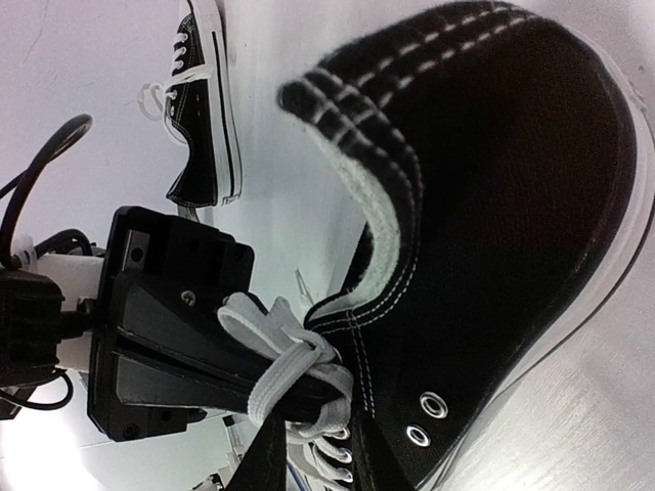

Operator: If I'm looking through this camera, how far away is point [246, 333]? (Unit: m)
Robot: 0.105 m.
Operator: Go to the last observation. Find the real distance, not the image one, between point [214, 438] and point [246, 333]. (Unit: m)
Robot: 2.089 m.
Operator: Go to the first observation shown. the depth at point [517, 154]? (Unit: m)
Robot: 0.048 m.
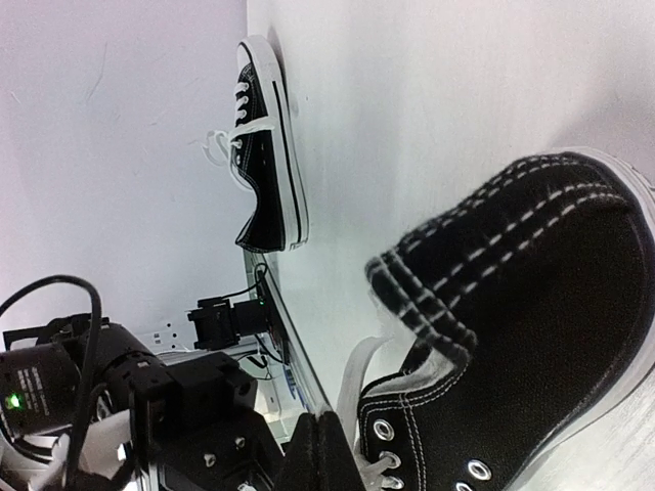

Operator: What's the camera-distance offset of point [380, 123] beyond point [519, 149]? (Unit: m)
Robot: 0.084 m.
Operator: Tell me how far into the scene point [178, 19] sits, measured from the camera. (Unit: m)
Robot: 0.490 m.
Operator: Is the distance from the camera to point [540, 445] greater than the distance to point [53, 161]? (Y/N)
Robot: N.
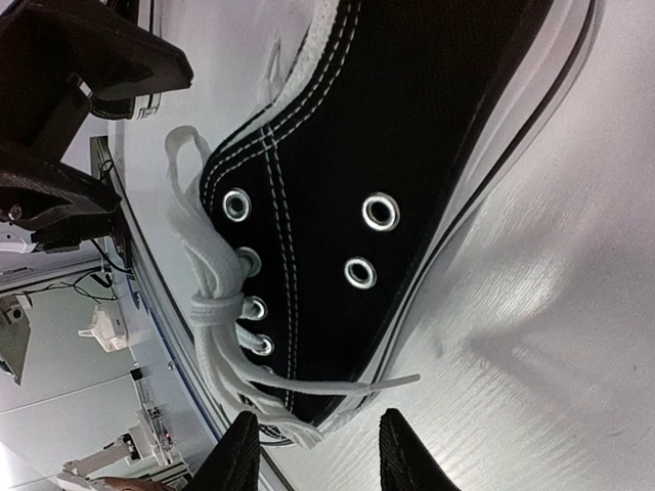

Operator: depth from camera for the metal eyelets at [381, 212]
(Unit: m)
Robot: 0.075 m.
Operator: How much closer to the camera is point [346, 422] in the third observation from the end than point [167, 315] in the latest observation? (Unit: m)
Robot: 0.258 m.
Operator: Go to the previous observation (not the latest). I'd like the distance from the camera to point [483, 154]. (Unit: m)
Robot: 0.115 m.
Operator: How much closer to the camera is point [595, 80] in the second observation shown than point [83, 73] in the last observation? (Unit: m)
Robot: 0.054 m.
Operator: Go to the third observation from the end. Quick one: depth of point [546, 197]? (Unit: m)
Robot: 0.048 m.
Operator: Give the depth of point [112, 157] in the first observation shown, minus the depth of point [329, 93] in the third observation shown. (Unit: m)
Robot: 0.487 m.
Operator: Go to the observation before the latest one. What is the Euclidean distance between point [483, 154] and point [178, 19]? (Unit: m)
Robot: 0.601 m.
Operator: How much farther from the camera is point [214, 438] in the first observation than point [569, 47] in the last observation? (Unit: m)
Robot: 1.735 m.
